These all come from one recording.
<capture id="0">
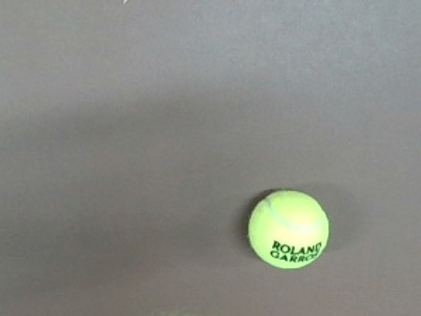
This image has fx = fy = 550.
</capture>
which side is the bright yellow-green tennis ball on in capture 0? right
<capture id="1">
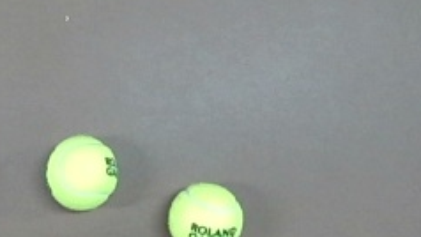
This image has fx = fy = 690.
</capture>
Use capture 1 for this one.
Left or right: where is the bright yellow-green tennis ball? left
